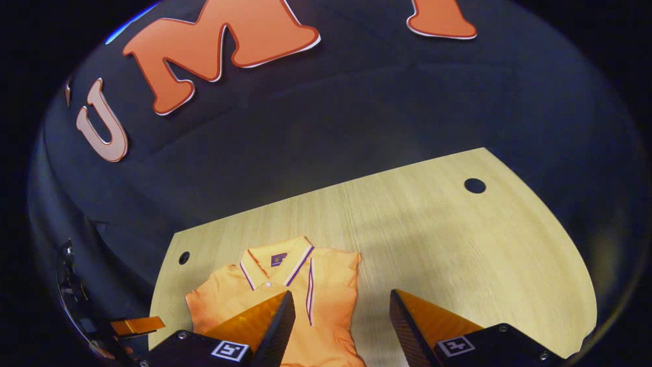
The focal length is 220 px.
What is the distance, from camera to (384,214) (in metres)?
0.42

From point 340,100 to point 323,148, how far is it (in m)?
0.13

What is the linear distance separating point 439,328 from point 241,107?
441 mm

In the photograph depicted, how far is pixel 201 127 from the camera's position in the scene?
374 millimetres

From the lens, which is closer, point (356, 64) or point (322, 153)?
point (356, 64)

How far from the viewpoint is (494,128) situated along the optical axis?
42.0 centimetres

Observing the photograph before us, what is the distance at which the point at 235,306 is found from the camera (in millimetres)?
319

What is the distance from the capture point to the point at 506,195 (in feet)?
1.11

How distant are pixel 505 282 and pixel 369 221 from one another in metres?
0.30

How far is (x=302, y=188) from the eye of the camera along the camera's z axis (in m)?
0.54

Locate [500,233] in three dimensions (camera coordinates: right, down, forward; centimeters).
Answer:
(32.3, 9.2, 28.0)

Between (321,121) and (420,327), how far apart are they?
0.40 metres

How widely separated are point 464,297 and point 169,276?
73.6 centimetres

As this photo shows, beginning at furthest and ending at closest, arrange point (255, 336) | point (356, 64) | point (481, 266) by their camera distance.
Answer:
point (356, 64)
point (481, 266)
point (255, 336)

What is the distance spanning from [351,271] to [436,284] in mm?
145

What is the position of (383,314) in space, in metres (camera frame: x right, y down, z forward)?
(0.086, 0.221, 0.251)

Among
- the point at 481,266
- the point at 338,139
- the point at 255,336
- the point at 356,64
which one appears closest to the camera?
the point at 255,336

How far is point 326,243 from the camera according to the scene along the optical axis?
15.85 inches

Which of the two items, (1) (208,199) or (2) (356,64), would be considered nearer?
(2) (356,64)

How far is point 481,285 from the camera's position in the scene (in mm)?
225

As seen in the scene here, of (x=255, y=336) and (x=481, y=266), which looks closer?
(x=255, y=336)

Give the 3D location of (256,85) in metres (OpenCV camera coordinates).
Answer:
(-0.126, -0.206, 0.331)

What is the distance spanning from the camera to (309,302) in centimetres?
30.0
